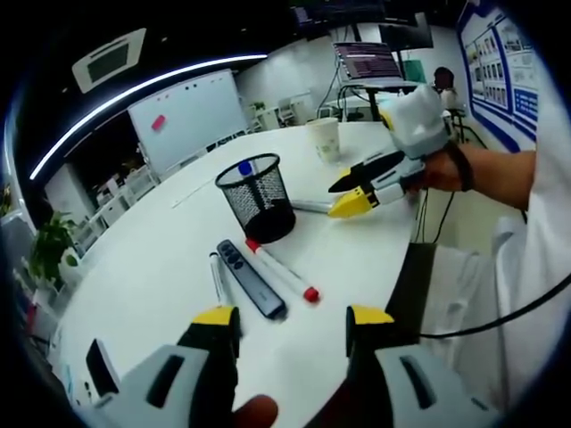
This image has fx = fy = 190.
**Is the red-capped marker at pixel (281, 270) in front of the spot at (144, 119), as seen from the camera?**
yes

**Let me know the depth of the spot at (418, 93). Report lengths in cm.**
13.0

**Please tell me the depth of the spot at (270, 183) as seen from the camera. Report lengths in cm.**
21.5

